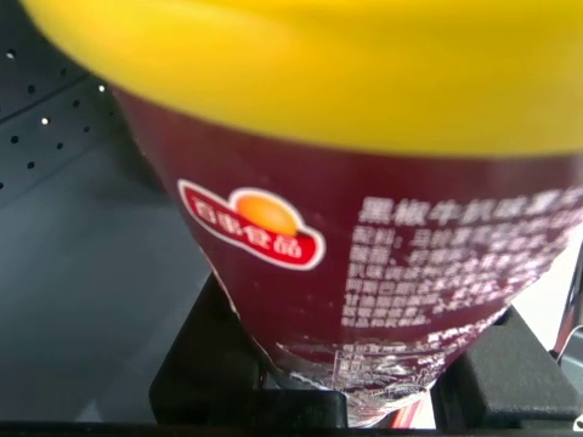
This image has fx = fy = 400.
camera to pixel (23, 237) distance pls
26.4 cm

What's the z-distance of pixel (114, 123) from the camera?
34.4 cm

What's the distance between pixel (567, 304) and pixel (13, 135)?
54.3 cm

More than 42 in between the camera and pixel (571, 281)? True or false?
false

